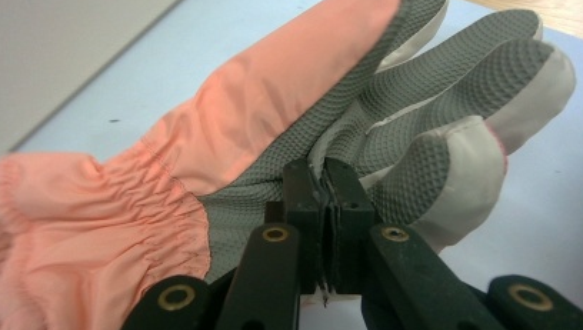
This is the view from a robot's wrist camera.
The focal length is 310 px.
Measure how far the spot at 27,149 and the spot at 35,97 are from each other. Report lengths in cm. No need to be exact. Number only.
3
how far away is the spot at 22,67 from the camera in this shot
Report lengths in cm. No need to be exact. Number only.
18
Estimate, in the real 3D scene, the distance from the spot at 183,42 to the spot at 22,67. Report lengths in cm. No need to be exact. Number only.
9
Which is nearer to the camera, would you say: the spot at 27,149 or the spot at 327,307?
spot at 327,307
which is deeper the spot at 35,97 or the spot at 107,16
spot at 107,16
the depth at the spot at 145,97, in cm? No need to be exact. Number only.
17
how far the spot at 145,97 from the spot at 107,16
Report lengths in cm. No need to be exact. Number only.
7
